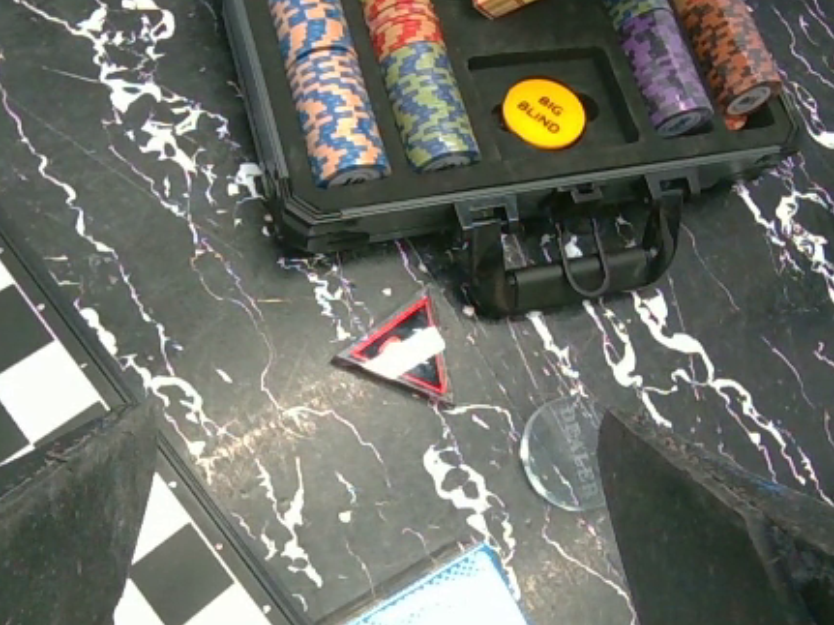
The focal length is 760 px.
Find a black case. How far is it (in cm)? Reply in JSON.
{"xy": [562, 37], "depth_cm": 44.7}
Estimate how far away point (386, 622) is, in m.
0.356
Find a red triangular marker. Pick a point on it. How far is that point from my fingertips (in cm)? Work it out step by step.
Where the fingertips would meet: at (376, 426), depth ~ 14.9 cm
Red triangular marker: at (403, 351), depth ~ 41.5 cm
Forward = object depth - fingertip depth = 41.5 - 14.9 = 26.6 cm
Right of the fingertips ~ 1.1 cm
Down from the fingertips ~ -0.8 cm
Straight-line distance = sqrt(forward**2 + right**2 + down**2) = sqrt(26.6**2 + 1.1**2 + (-0.8)**2) = 26.6 cm
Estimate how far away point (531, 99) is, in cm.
44.5
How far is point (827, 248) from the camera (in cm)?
51.7
